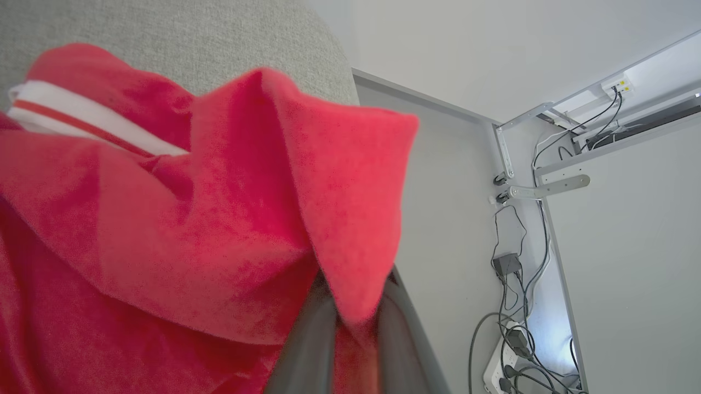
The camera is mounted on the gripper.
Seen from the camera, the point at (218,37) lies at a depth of 23.1 centimetres.
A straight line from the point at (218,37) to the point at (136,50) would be 7.0 centimetres long.
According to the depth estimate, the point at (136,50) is 18.2 centimetres from the camera.
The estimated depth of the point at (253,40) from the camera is 25.1 centimetres.
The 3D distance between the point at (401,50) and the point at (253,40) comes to 43.1 centimetres.
